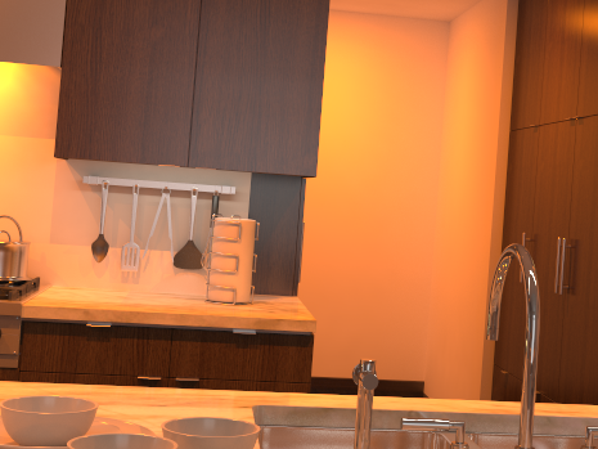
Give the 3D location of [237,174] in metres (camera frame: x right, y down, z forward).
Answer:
(-0.23, -0.19, 4.29)

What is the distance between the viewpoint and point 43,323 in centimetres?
361

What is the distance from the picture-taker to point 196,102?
156 inches

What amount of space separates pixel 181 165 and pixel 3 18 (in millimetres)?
763

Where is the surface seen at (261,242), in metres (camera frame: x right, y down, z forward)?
(-0.14, 0.07, 4.43)

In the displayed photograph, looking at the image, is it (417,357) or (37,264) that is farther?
(417,357)

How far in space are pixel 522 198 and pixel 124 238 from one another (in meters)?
2.48

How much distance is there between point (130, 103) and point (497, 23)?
318cm

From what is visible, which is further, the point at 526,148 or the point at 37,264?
the point at 526,148

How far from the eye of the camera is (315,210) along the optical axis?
7858mm

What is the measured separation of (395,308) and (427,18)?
2022mm

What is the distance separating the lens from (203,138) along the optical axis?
3970 mm

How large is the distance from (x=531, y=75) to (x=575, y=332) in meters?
1.59

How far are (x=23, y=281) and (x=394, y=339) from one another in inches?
167

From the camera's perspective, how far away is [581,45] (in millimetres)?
5103

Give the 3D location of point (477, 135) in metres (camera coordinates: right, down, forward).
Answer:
(1.08, -0.53, 6.81)

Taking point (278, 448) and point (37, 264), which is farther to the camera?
point (37, 264)

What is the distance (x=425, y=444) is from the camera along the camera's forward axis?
2.19 metres

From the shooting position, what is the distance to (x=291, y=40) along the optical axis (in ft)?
13.1

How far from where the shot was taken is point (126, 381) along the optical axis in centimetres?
364

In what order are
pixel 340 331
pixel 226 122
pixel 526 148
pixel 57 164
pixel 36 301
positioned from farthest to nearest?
pixel 340 331, pixel 526 148, pixel 57 164, pixel 226 122, pixel 36 301

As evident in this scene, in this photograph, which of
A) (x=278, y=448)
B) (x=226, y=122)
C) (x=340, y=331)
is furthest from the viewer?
(x=340, y=331)

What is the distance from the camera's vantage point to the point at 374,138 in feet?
25.8
